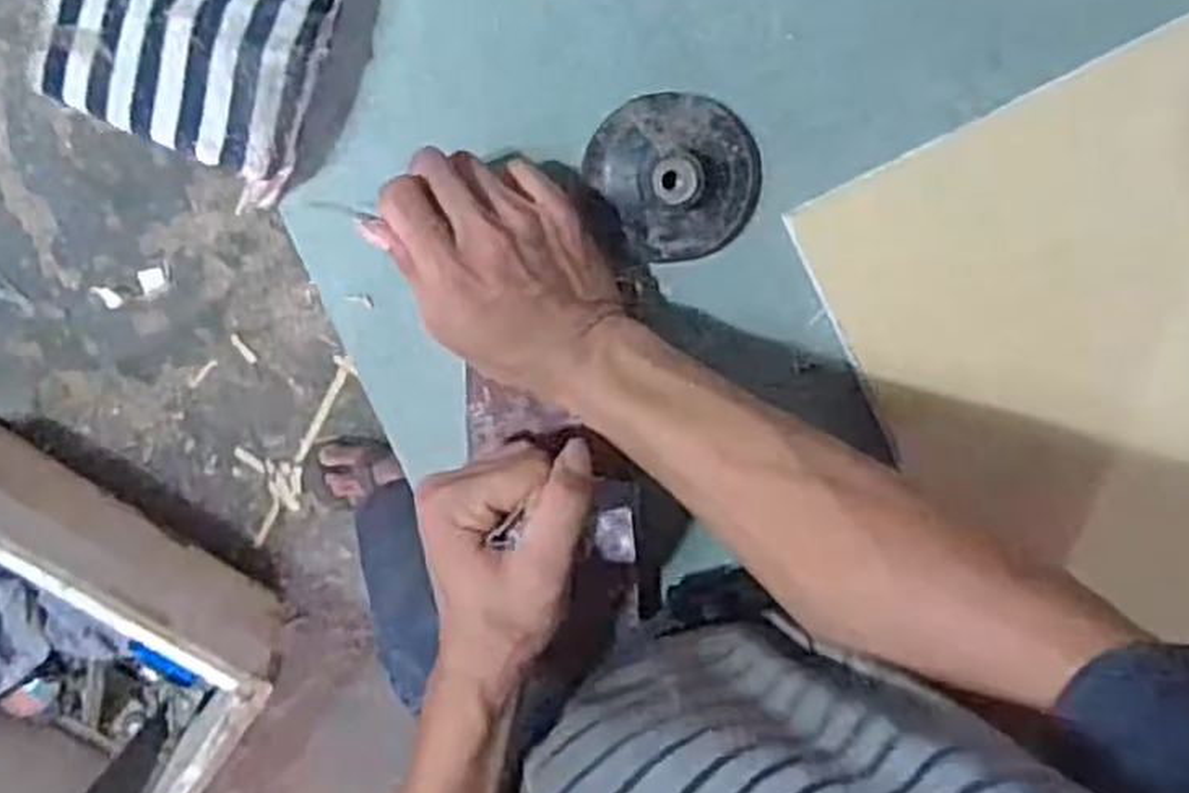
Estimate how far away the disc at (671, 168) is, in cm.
48.4
